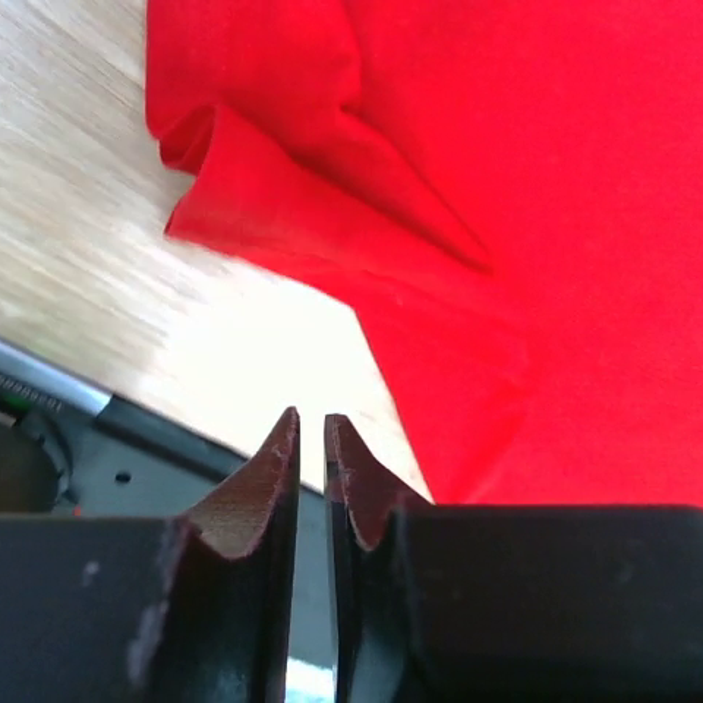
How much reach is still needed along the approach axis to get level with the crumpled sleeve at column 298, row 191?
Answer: Around 7.1 cm forward.
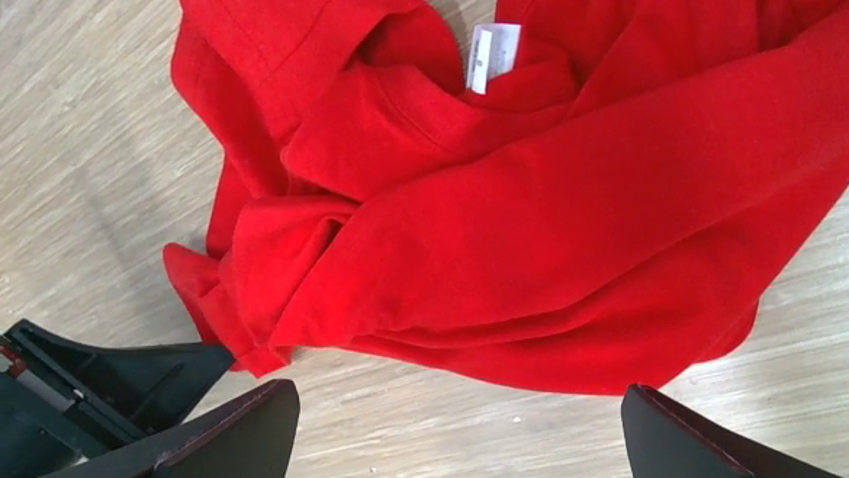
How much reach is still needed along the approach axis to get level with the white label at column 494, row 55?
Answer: Around 15.9 cm forward.
